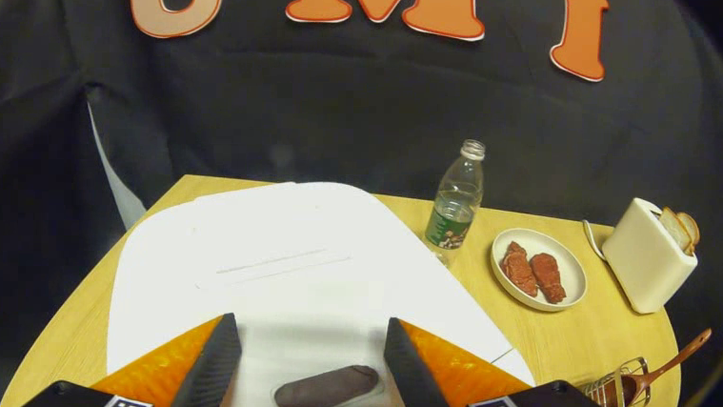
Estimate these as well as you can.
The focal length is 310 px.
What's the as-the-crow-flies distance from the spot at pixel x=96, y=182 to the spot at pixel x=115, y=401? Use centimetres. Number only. 92.4
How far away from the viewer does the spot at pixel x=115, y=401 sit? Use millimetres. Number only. 50
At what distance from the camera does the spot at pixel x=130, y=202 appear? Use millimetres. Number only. 784
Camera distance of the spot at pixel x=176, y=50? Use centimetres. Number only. 49.8
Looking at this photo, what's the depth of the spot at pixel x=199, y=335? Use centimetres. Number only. 11.7
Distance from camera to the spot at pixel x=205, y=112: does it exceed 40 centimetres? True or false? true
